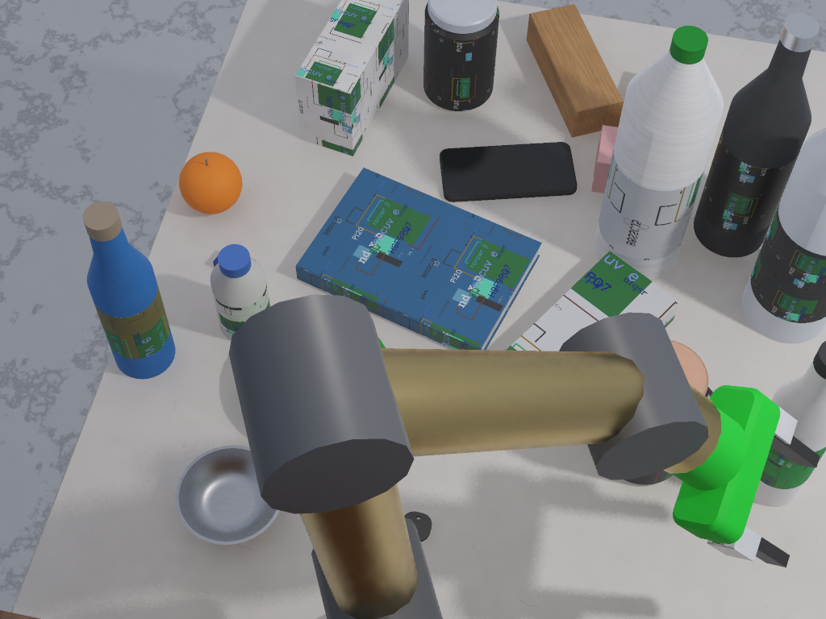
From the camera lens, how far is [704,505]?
99.7 centimetres

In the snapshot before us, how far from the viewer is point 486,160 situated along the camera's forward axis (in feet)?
4.729

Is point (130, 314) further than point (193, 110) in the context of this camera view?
No

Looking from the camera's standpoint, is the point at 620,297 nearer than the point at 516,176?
Yes

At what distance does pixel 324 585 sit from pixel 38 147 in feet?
5.791

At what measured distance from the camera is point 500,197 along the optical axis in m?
1.420

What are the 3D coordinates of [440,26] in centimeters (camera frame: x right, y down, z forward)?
(2.8, -29.6, 138.5)

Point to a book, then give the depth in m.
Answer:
(419, 262), 1.351 m

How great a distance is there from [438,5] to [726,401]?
1.876ft

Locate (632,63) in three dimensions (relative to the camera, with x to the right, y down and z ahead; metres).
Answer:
(0.252, -0.284, 1.529)

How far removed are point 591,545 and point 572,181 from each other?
0.412 metres

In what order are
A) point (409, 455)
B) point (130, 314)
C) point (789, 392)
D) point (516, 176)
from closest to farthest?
point (409, 455) < point (789, 392) < point (130, 314) < point (516, 176)

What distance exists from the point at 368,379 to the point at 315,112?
0.766 meters

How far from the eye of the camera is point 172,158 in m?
2.527

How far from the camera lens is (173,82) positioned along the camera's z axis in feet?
8.624

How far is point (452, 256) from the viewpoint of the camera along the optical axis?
1355 millimetres

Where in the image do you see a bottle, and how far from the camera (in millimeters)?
(660, 156), 1197 millimeters

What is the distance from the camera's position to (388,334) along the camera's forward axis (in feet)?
4.376

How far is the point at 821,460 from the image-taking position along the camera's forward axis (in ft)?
4.142
